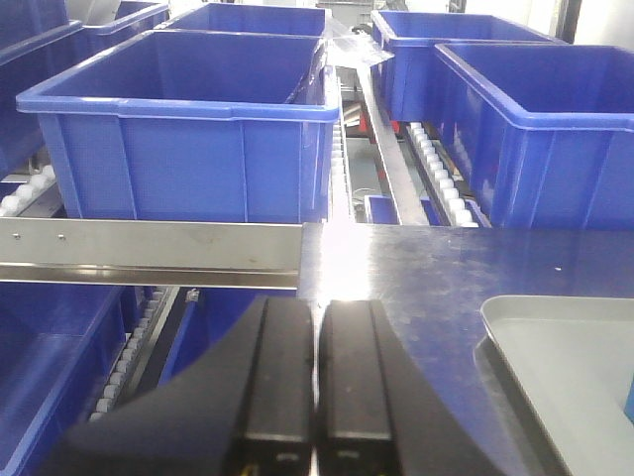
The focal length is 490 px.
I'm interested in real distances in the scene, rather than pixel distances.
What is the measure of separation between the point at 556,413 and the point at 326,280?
214mm

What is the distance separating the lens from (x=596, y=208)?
58.7cm

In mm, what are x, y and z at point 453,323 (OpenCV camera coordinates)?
(118, 86, 395)

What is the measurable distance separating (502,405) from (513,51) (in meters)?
0.782

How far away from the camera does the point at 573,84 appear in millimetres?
943

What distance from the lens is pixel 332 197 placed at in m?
0.720

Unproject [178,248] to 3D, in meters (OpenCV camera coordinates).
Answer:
(-0.158, 0.039, 0.609)

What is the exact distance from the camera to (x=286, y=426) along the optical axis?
75 millimetres

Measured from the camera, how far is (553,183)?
22.54 inches

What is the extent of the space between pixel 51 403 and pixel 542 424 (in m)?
0.783

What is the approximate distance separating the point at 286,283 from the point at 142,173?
0.226 meters

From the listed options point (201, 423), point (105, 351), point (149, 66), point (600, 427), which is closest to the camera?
point (201, 423)

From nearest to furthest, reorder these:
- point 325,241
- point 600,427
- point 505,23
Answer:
1. point 600,427
2. point 325,241
3. point 505,23

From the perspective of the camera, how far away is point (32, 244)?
607 mm

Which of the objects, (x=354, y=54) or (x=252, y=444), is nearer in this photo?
(x=252, y=444)

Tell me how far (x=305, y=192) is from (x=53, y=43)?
565 millimetres

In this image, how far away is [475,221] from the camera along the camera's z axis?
26.54 inches

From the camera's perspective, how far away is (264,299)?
11.7 cm

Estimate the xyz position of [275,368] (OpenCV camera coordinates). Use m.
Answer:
(-0.006, 0.028, 0.089)

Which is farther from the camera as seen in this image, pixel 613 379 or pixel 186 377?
pixel 613 379

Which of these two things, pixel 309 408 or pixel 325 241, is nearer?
pixel 309 408

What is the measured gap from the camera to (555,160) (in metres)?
0.557
